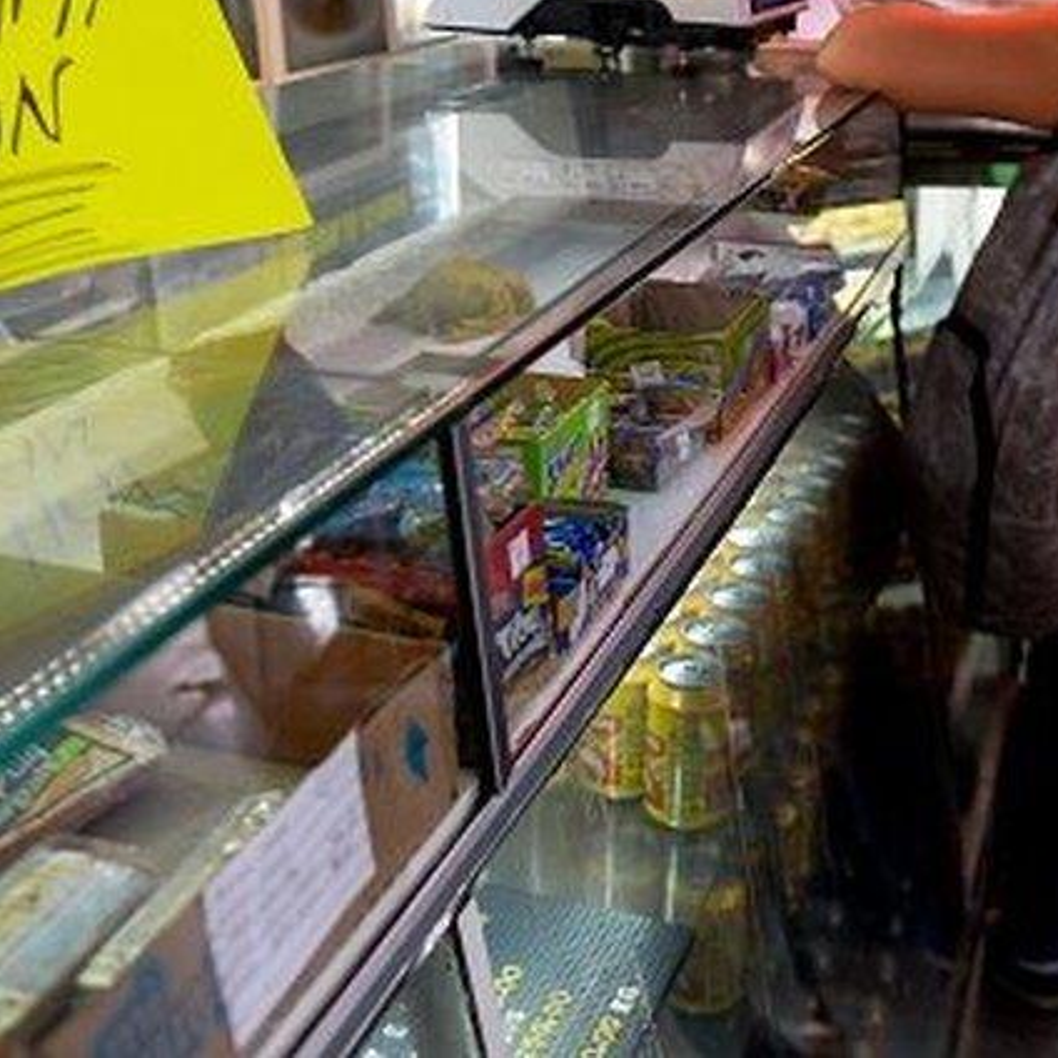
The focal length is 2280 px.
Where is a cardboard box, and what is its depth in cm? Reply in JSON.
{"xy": [348, 702], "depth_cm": 105.5}
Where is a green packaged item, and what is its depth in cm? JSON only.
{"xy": [13, 812], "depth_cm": 94.9}
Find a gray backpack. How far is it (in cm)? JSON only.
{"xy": [1049, 373], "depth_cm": 171.2}
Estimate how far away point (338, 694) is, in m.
1.058
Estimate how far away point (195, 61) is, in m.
1.021
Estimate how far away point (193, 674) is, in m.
1.050
